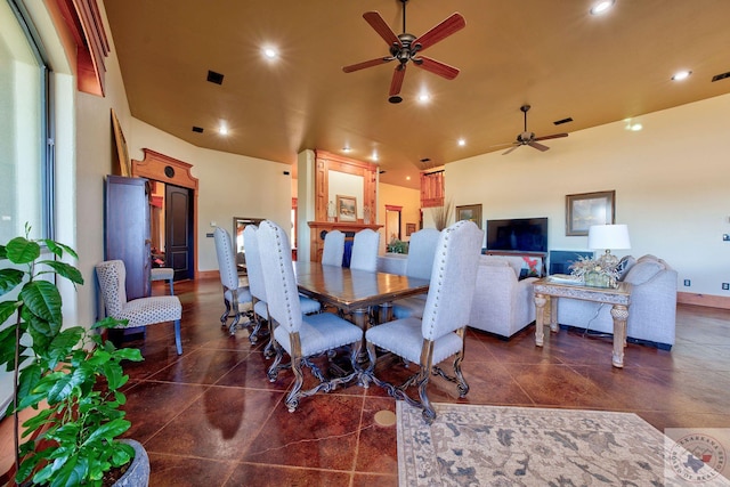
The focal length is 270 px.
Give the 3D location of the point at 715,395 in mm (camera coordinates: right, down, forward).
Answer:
(2360, 1021, 1796)

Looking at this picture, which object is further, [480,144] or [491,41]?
[480,144]

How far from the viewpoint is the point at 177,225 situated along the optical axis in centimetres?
594

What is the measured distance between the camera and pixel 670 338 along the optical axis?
2.48m

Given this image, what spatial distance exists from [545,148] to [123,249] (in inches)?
250

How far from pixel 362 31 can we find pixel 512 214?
5383 mm

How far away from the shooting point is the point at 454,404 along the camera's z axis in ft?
5.61

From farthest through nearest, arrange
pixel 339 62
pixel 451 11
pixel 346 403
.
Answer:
pixel 339 62
pixel 451 11
pixel 346 403

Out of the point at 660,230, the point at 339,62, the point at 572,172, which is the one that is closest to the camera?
the point at 339,62

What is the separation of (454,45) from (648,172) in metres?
4.57

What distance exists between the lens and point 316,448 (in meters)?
1.35

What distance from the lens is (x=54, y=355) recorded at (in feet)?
2.32

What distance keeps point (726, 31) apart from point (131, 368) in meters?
6.52

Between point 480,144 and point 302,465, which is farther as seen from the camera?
point 480,144

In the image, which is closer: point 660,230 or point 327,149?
point 660,230

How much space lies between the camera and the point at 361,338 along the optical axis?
1.87 meters

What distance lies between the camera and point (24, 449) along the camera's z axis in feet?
2.32

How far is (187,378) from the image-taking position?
2.00 metres

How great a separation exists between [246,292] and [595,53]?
16.0ft

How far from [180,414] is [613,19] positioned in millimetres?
4883

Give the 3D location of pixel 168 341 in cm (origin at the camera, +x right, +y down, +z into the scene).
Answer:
(-197, 98, 267)

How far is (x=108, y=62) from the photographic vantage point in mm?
2701

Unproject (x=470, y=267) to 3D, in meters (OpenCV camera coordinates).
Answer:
(0.63, 0.14, 1.60)
